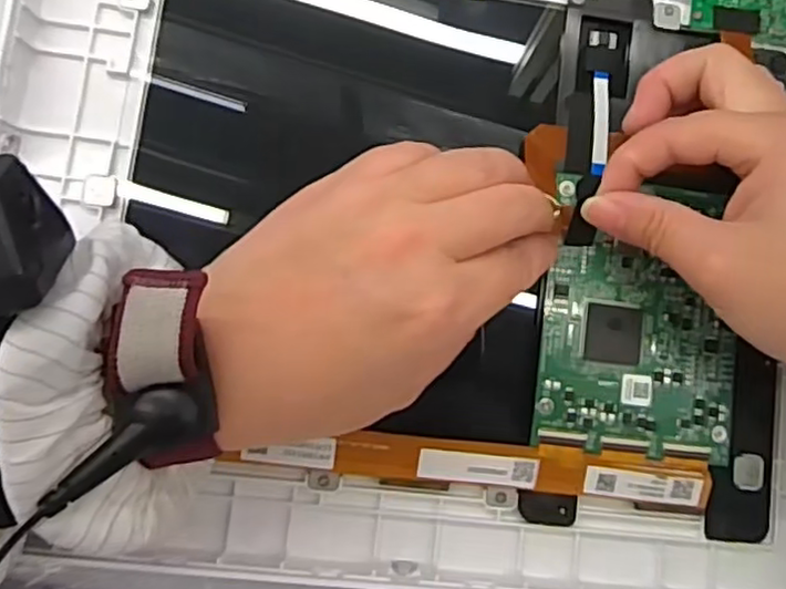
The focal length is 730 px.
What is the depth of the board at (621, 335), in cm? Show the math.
Opposite edges: (600, 233), (600, 449)
Physical size ≈ 7.6 cm
Apparent size = 449 - 233 = 216 px
Depth = focal length × physical size / apparent size = 730 × 7.6 / 216 = 25.7 cm
